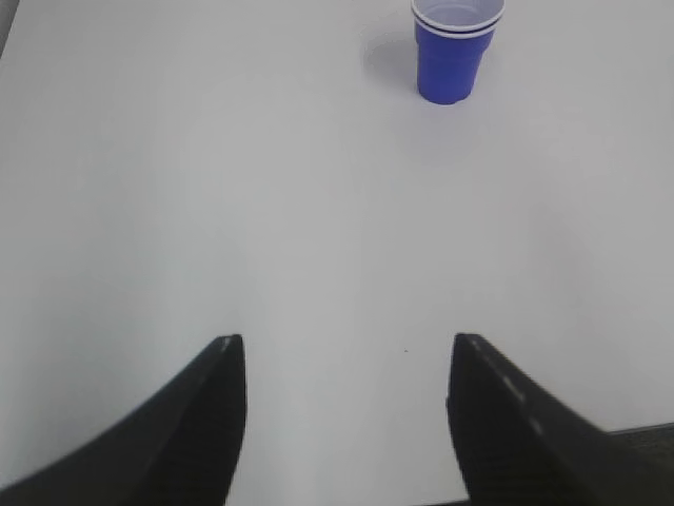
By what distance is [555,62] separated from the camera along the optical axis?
0.485 metres

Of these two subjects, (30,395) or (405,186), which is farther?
(405,186)

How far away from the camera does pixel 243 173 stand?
43.4 cm

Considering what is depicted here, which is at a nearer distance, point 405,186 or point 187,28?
point 405,186

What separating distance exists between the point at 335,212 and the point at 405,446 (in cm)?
17.8

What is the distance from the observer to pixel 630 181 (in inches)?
16.20

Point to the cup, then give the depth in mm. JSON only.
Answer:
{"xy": [453, 63], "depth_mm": 421}

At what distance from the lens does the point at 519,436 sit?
86mm

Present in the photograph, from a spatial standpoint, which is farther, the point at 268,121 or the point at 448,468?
the point at 268,121

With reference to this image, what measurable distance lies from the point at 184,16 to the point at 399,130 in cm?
26.9

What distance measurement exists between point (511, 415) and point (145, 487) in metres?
0.059

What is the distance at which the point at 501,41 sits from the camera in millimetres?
503

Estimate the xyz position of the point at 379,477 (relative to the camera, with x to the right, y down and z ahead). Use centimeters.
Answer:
(2.5, 14.3, 31.1)

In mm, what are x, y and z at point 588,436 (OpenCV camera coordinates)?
(38, 30, 79)

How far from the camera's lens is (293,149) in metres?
0.446

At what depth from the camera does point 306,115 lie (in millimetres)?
465

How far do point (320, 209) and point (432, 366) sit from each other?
14.8 cm

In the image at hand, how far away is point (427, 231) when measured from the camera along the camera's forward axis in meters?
0.397
